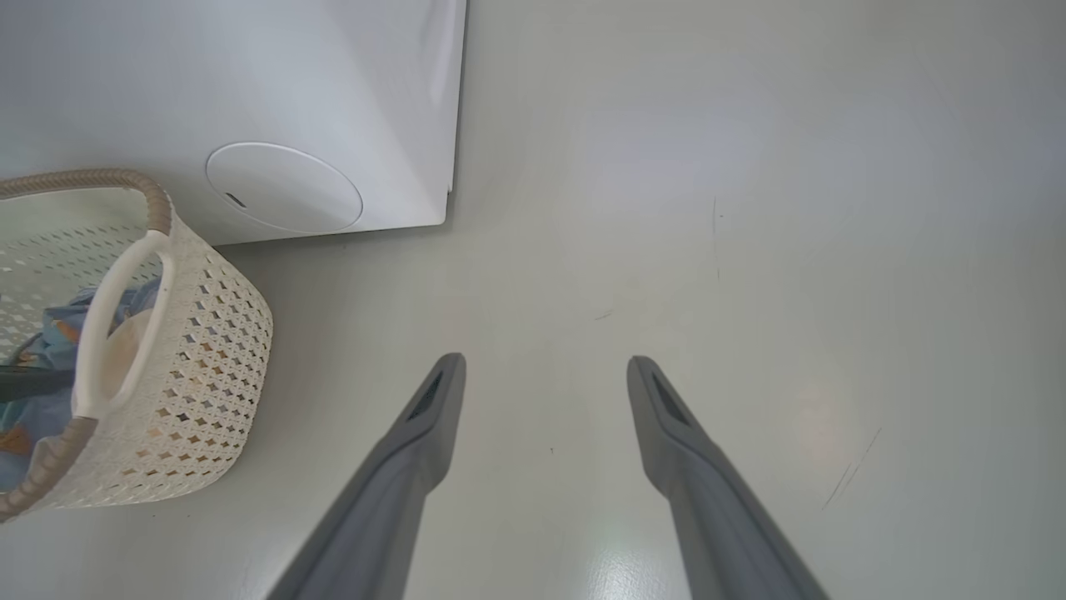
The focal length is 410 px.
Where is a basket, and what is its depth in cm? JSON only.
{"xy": [150, 444], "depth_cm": 22.0}
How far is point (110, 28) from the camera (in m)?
0.181
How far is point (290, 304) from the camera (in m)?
0.357
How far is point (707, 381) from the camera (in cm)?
29.1
